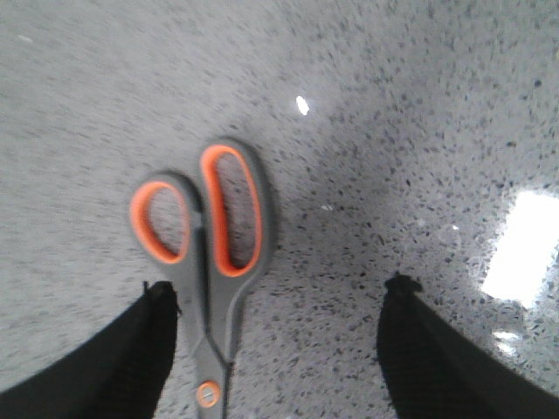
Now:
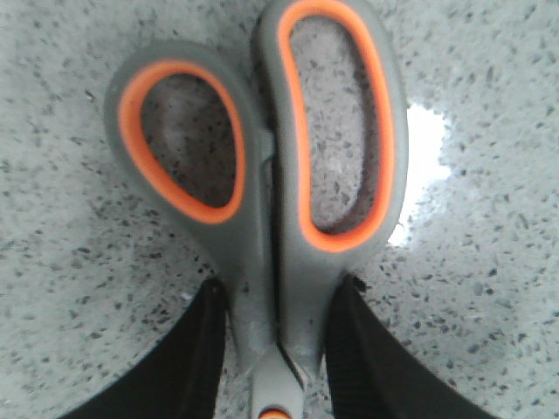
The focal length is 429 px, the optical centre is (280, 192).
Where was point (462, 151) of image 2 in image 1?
[339, 194]
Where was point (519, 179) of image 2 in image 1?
[374, 212]
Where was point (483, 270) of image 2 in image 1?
[354, 270]
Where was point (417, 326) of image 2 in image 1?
[314, 306]
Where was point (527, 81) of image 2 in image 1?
[375, 153]
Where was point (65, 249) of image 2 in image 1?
[123, 247]
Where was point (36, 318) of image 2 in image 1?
[105, 287]
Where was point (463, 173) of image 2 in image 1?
[340, 208]
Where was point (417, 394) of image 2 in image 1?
on the gripper
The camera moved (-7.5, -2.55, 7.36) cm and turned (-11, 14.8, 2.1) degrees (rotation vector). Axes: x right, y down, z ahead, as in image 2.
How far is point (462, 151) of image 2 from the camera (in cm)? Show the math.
In image 1: (339, 194)
Lens distortion: small
Corrected for the turn = (339, 194) rotated by (11, -14.8, -2.1) degrees = (226, 110)
Parallax in x = 226 − 462 = -236 px
Pixels from centre = 226 − 280 = -54 px
Depth = (focal length × move right − pixels from centre × move ahead) / parallax = (429 × (-7.5) − (-54) × 7.36) / (-236) = (-3217.5 − (-397.44)) / (-236) = -2820.06 / (-236) = 11.9 cm
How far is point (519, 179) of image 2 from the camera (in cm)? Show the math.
In image 1: (374, 212)
Lens distortion: small
Corrected for the turn = (374, 212) rotated by (11, -14.8, -2.1) degrees = (261, 128)
Parallax in x = 261 − 519 = -258 px
Pixels from centre = 261 − 280 = -19 px
Depth = (focal length × move right − pixels from centre × move ahead) / parallax = (429 × (-7.5) − (-19) × 7.36) / (-258) = (-3217.5 − (-139.84)) / (-258) = -3077.66 / (-258) = 11.9 cm
